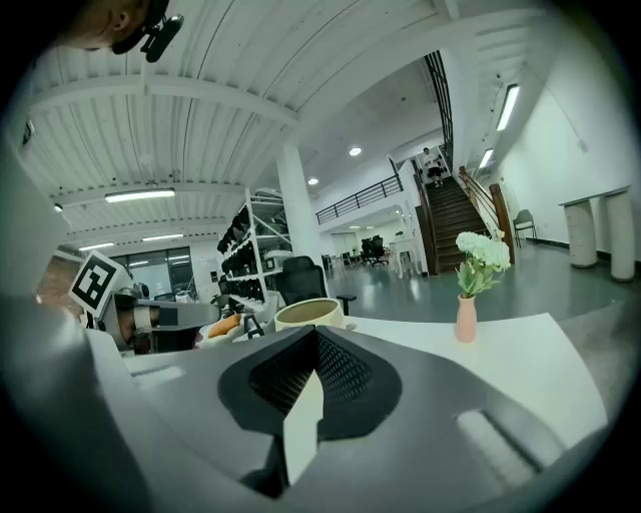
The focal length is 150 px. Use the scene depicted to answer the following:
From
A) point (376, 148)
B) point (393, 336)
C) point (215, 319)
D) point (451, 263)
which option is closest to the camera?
point (215, 319)

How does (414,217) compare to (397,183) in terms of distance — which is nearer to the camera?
(414,217)

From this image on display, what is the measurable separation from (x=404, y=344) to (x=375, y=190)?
21.412 ft

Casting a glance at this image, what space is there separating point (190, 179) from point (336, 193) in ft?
19.916

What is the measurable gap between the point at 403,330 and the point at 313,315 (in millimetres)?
313

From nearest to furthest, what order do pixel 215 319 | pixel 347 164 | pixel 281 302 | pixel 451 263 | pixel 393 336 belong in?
pixel 215 319
pixel 393 336
pixel 281 302
pixel 451 263
pixel 347 164

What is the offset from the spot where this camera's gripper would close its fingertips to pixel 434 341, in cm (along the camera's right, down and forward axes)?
(33.9, 20.1, 22.7)

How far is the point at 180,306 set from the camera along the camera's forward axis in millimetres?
138

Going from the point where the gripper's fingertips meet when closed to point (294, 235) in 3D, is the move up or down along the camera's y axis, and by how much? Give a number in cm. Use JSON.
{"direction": "up", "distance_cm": 24.3}

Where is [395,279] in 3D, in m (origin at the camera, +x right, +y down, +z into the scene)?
(1.609, 0.558, 2.938)

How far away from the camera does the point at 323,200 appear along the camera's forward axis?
7.501m

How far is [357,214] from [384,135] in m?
3.350

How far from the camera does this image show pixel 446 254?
7.508 feet

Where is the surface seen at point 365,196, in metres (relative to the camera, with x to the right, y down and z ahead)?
(2.029, -2.394, 6.167)

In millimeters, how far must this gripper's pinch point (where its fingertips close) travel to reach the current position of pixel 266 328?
1168

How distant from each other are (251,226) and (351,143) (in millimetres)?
5864

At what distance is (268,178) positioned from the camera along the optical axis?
2.645m

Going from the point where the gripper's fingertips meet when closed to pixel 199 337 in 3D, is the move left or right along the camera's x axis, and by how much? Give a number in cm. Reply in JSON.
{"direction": "left", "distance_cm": 15.6}

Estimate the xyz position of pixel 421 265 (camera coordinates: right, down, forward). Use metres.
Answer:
(1.904, 0.235, 2.479)

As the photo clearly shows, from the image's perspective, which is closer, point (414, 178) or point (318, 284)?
point (318, 284)

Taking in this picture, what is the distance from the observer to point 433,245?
94.75 inches

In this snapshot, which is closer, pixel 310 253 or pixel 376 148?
pixel 310 253

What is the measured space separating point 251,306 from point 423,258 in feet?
9.187

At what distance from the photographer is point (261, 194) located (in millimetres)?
1744

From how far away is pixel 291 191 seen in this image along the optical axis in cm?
169.5

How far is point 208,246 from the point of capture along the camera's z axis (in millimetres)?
4777

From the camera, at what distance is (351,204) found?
656.6 centimetres
